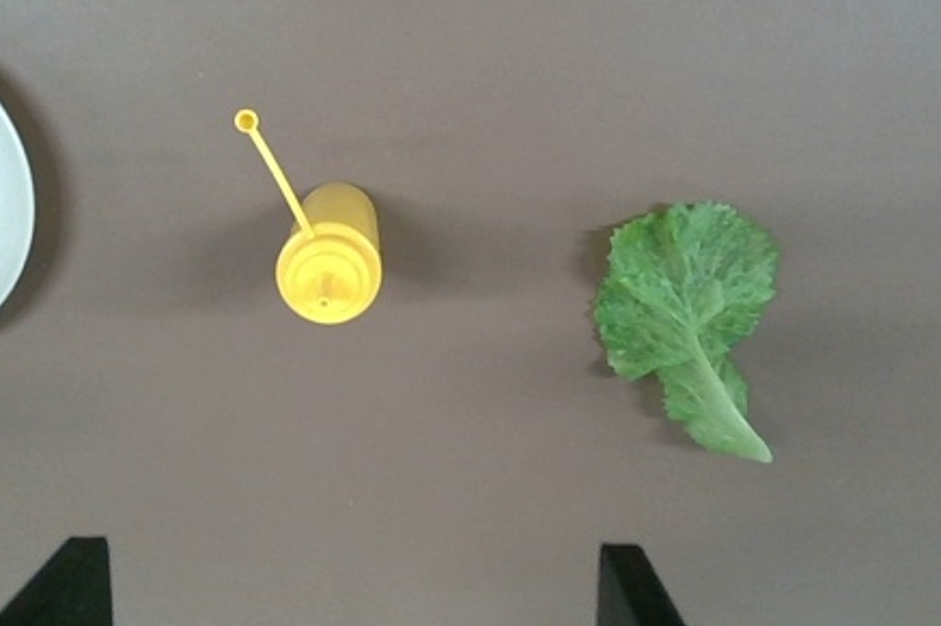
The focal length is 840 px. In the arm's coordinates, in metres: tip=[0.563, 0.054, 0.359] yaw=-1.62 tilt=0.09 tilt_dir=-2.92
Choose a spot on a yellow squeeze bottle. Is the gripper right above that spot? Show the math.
Yellow squeeze bottle: pixel (328, 261)
Where the gripper would land: (376, 297)
Gap right in the picture ≈ -0.021 m
Gap up in the picture ≈ 0.018 m
Picture right, in the arm's axes = (cos(yaw), sin(yaw)) = (cos(-1.62), sin(-1.62)) = (-0.049, -0.999)
Picture up, in the arm's axes = (-sin(yaw), cos(yaw)) = (0.999, -0.049)
Move = gap right × picture right + gap up × picture up = -0.021 × (-0.049, -0.999) + 0.018 × (0.999, -0.049) = (0.019, 0.020) m
New position = tip + move = (0.563, 0.054) + (0.019, 0.020) = (0.582, 0.074) m
Distance to move = √(0.019² + 0.020²) = 0.028 m
Lined up (within 0.02 m)? 0.028 ≥ 0.02, so no
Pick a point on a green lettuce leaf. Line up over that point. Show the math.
Green lettuce leaf: pixel (685, 289)
Where the gripper would land: (376, 297)
Gap right in the picture ≈ 0.186 m
Gap up in the picture ≈ -0.030 m
Picture right, in the arm's axes = (cos(yaw), sin(yaw)) = (cos(-1.62), sin(-1.62)) = (-0.049, -0.999)
Picture up, in the arm's axes = (-sin(yaw), cos(yaw)) = (0.999, -0.049)
Move = gap right × picture right + gap up × picture up = 0.186 × (-0.049, -0.999) + (-0.030) × (0.999, -0.049) = (-0.039, -0.184) m
New position = tip + move = (0.563, 0.054) + (-0.039, -0.184) = (0.524, -0.130) m
Distance to move = √((-0.039)² + (-0.184)²) = 0.188 m
Lined up before moving (within 0.02 m)? 0.188 ≥ 0.02, so no
